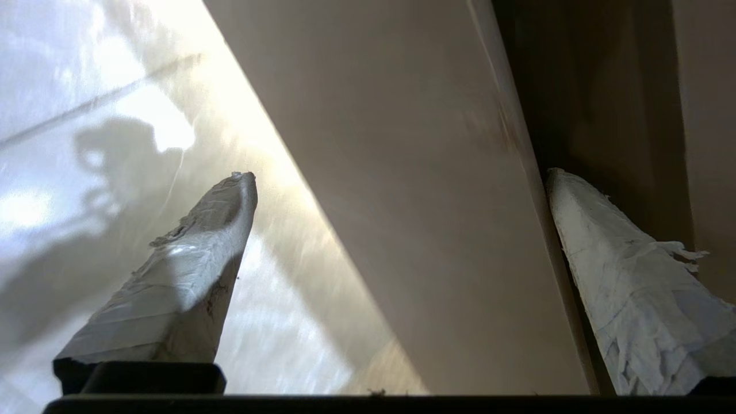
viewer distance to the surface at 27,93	12.8 inches
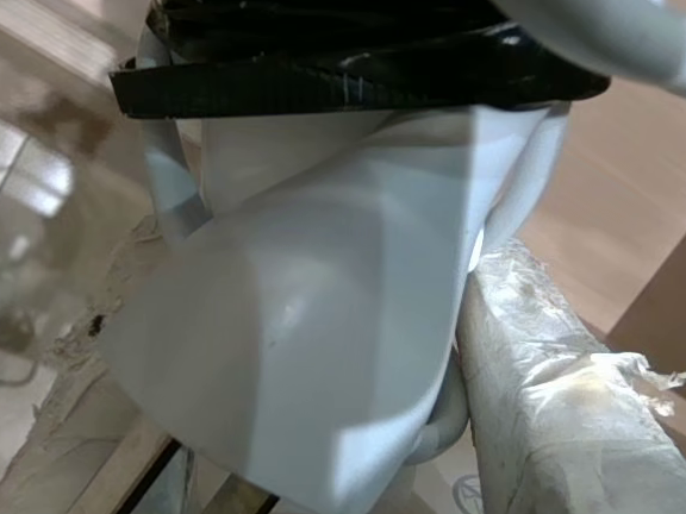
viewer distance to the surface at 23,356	27.4 inches
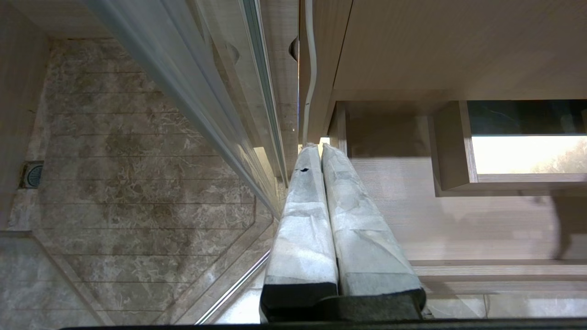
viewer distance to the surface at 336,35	14.3 inches
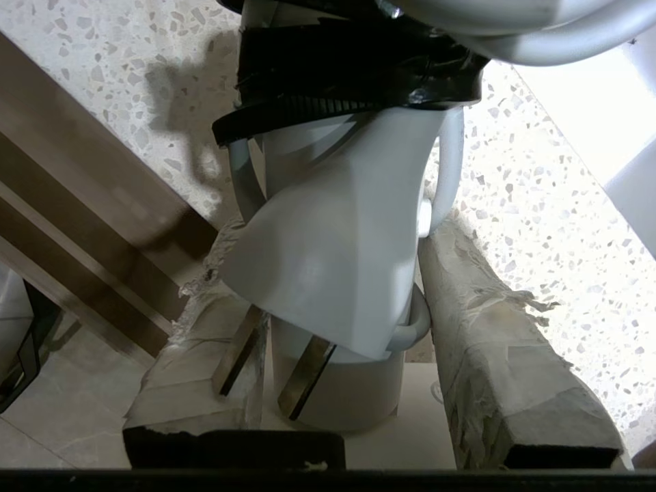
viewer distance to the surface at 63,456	40.1 inches
